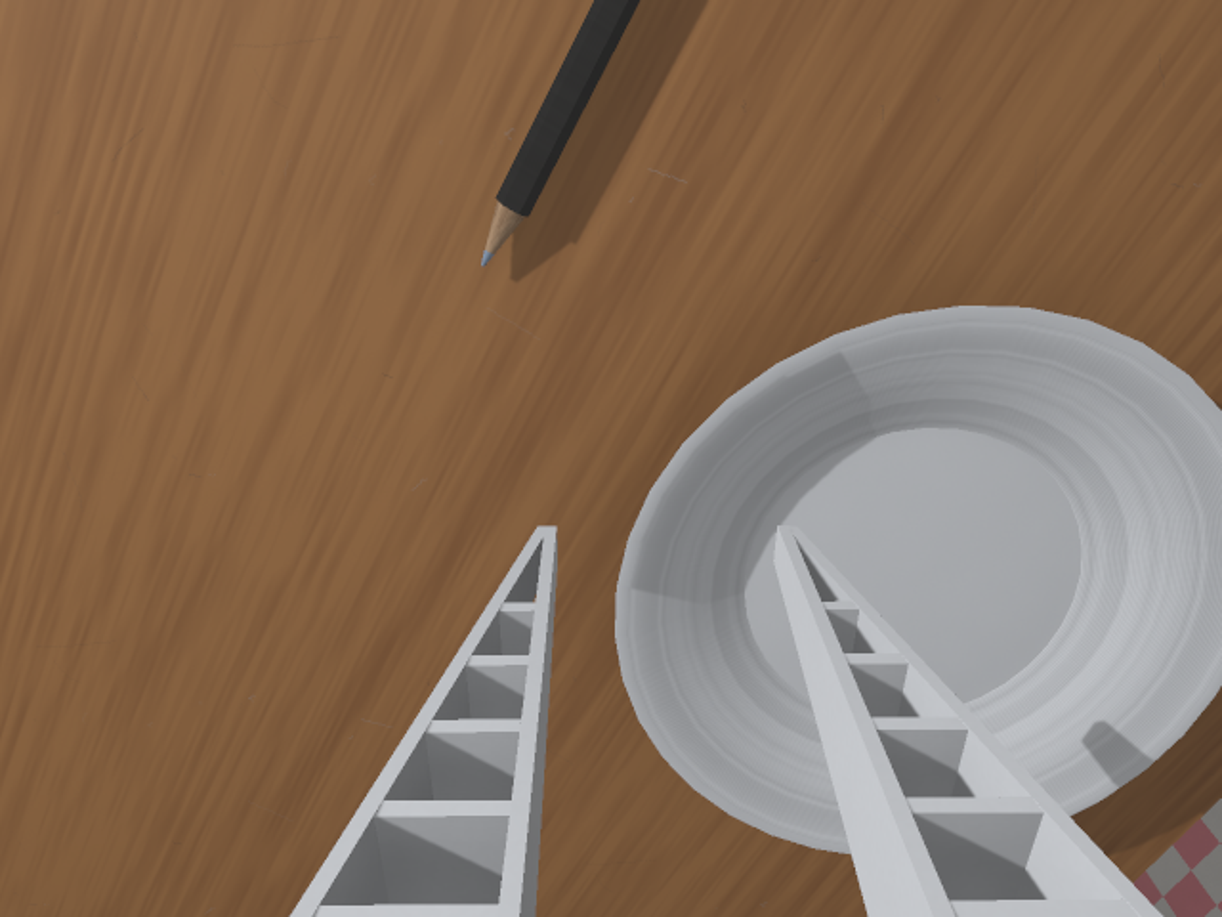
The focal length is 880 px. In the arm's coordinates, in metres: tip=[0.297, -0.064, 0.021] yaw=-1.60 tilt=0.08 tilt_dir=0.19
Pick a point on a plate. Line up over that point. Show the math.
Plate: pixel (963, 537)
Where the gripper would land: (648, 373)
Gap right in the image ≈ 0.080 m
Gap up in the image ≈ -0.042 m
Image right, in the arm's axes = (cos(yaw), sin(yaw)) = (cos(-1.60), sin(-1.60)) = (-0.029, -1.000)
Image up, in the arm's axes = (-sin(yaw), cos(yaw)) = (1.000, -0.029)
Move = gap right × image right + gap up × image up = 0.080 × (-0.029, -1.000) + (-0.042) × (1.000, -0.029) = (-0.044, -0.079) m
Goal = tip + move = (0.297, -0.064) + (-0.044, -0.079) = (0.253, -0.143) m
Length of the move = √((-0.044)² + (-0.079)²) = 0.090 m
Already lined up (within 0.02 m)? 0.090 ≥ 0.02, so no
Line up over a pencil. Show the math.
Pencil: pixel (558, 117)
Where the gripper would land: (648, 373)
Gap right in the image ≈ -0.020 m
Gap up in the image ≈ 0.057 m
Image right, in the arm's axes = (cos(yaw), sin(yaw)) = (cos(-1.60), sin(-1.60)) = (-0.029, -1.000)
Image up, in the arm's axes = (-sin(yaw), cos(yaw)) = (1.000, -0.029)
Move = gap right × image right + gap up × image up = -0.020 × (-0.029, -1.000) + 0.057 × (1.000, -0.029) = (0.058, 0.018) m
Goal = tip + move = (0.297, -0.064) + (0.058, 0.018) = (0.355, -0.046) m
Length of the move = √(0.058² + 0.018²) = 0.061 m
Already lined up (within 0.02 m)? 0.061 ≥ 0.02, so no
